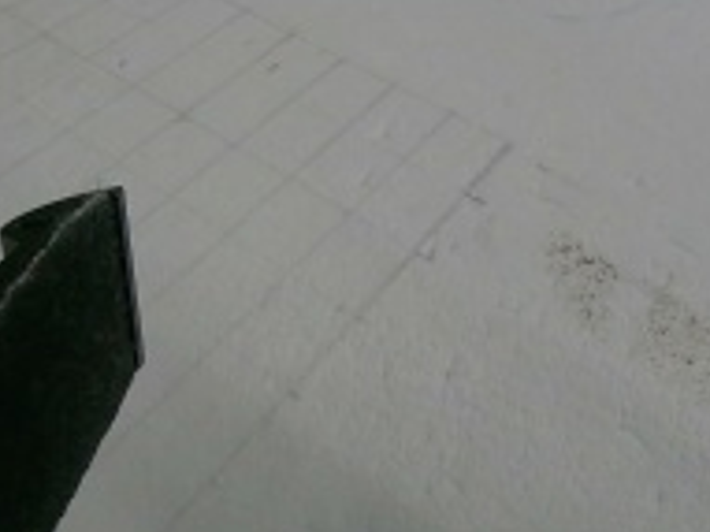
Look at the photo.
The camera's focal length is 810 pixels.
1. Need depth of pixel (373, 206) from the camera. A rough figure will do.
~21 centimetres
2. Please determine whether pixel (280, 117) is closer to the camera than pixel (473, 318). True or false?
false
3. Which is closer: pixel (511, 199), pixel (492, 440)?
pixel (492, 440)
4. Check whether the distance from the camera to pixel (611, 225) is below 43 centimetres. True or false?
true
5. Work out how far pixel (314, 150) is from the camera's viewpoint. A rough figure will do.
~22 centimetres
6. Measure the straight-line distance from pixel (611, 225) to pixel (373, 206). A rough figure will do.
~6 centimetres
